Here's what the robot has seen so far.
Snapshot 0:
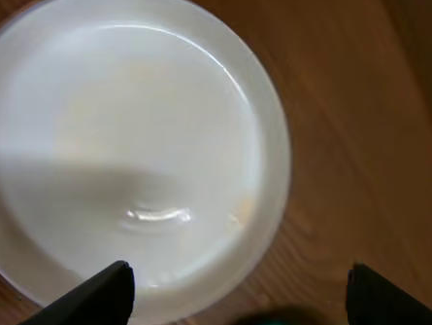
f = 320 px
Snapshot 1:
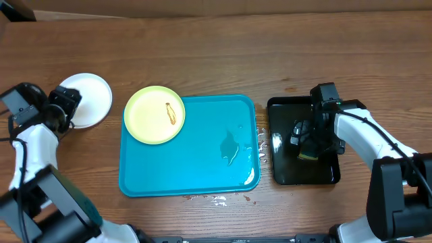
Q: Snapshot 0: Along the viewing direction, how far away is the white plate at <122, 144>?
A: 19.5 cm
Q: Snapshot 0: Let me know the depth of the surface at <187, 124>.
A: 21.5 cm
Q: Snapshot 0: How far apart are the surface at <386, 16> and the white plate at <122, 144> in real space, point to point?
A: 34.4 cm
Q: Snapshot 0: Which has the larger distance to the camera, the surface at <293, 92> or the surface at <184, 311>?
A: the surface at <293, 92>
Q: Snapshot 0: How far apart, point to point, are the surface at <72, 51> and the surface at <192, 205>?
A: 11.5 cm
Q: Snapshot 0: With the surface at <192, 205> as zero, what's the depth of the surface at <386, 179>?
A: 12.3 cm
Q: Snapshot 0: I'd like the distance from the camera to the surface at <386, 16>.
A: 35.7 cm
